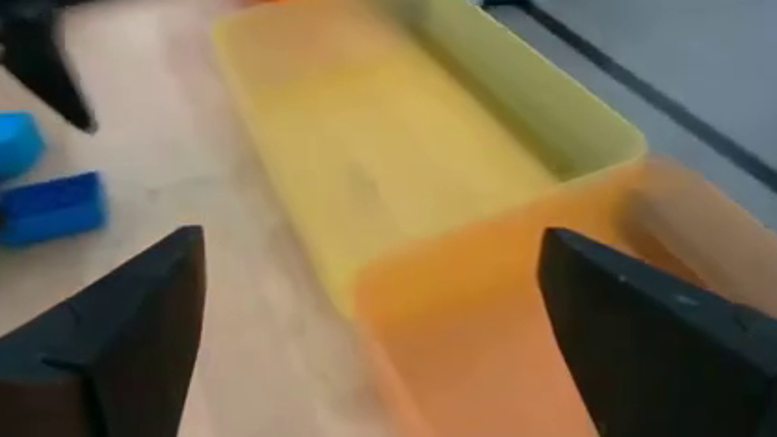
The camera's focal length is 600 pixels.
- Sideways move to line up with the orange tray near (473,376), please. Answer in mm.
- Right 64mm
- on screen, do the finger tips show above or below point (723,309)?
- Above
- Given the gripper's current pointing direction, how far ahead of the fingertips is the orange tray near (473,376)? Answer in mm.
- 142mm
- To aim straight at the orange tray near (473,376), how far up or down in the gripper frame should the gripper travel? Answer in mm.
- Down 153mm
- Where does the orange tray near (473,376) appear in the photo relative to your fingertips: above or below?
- Below
